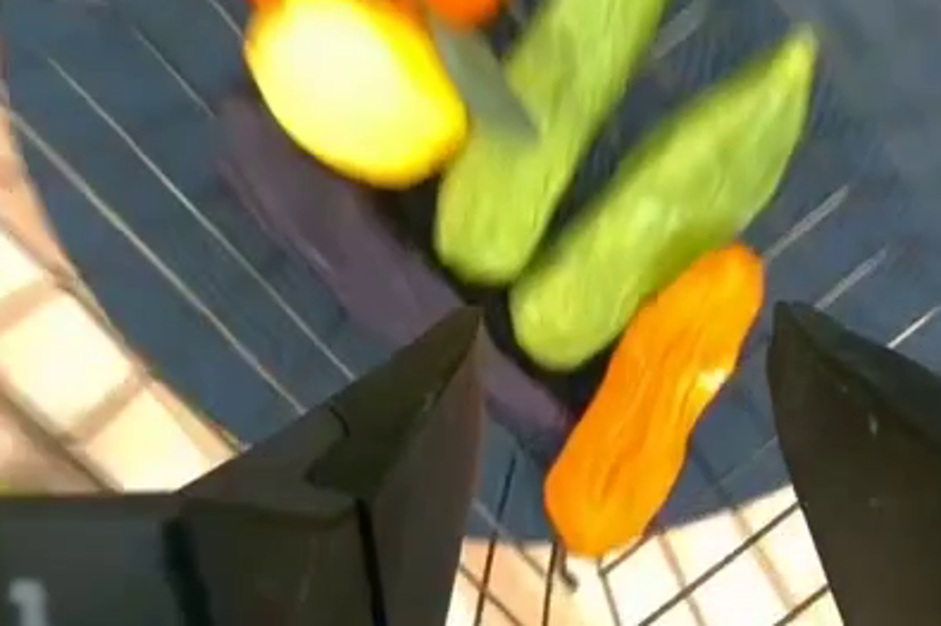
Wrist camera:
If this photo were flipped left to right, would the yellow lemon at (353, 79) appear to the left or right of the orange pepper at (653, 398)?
right

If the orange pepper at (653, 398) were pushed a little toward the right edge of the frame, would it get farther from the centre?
yes

